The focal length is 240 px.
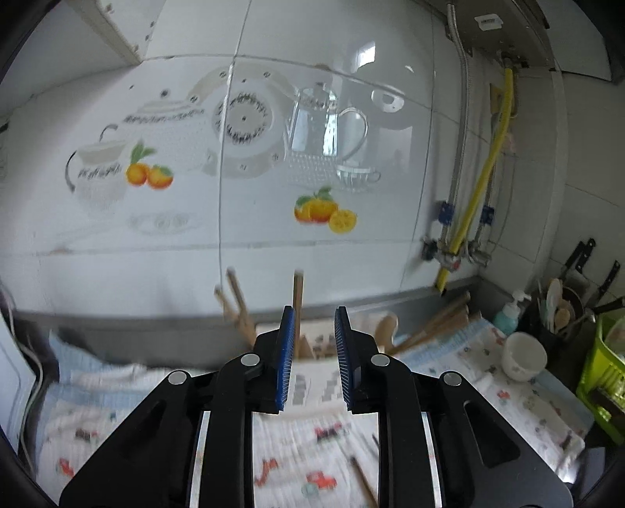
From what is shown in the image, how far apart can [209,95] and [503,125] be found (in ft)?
1.61

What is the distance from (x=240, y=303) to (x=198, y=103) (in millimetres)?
235

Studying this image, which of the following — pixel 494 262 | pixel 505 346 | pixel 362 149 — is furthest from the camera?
pixel 494 262

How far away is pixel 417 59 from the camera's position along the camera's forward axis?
0.29 metres

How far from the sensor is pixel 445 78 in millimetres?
323

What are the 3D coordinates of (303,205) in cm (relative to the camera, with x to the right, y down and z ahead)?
(-1.6, -6.4, 32.4)

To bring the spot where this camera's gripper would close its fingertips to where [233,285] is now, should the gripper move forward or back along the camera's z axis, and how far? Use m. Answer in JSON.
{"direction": "forward", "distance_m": 0.067}

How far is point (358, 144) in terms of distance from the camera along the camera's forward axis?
318 millimetres

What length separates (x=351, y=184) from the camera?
33.9 centimetres

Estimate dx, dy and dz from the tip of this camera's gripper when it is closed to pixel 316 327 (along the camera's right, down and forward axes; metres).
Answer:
(0.003, 0.063, 0.176)

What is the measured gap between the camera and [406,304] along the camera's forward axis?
0.45m

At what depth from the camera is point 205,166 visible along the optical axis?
0.26 metres

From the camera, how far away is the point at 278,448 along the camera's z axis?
240 millimetres

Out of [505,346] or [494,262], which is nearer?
[505,346]

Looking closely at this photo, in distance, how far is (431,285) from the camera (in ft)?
1.65

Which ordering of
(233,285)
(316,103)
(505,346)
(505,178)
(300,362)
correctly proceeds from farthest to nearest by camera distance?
(505,178) → (505,346) → (316,103) → (300,362) → (233,285)

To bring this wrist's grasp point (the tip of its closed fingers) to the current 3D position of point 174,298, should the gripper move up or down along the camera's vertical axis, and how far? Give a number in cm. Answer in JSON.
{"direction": "down", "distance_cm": 3.1}

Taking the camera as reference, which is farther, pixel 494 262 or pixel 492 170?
pixel 494 262

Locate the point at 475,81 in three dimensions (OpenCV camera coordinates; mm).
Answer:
(364, -390, 347)

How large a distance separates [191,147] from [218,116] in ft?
0.16

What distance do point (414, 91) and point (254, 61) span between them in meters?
0.26

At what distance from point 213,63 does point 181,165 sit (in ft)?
0.45

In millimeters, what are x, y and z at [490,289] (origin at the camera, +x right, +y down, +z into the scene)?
(488, 103, 537)

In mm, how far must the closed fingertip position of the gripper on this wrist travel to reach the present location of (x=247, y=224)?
208

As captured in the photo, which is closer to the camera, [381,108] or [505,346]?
[381,108]

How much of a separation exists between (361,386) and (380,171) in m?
0.34

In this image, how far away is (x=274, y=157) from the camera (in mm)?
285
